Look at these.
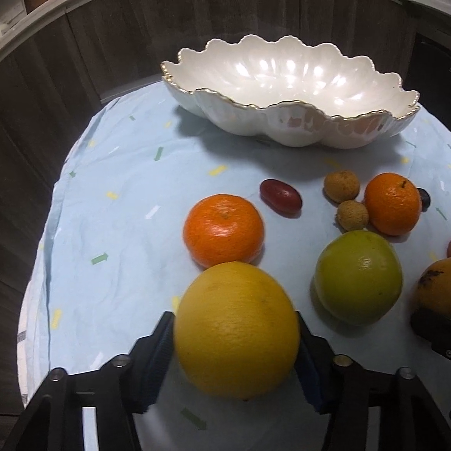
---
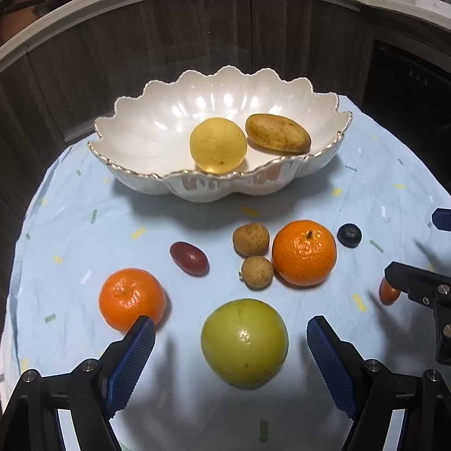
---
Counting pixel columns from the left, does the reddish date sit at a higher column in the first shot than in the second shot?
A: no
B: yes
B
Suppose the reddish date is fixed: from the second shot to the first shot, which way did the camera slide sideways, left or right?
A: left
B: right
A
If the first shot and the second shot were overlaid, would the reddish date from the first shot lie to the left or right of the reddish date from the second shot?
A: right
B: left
A
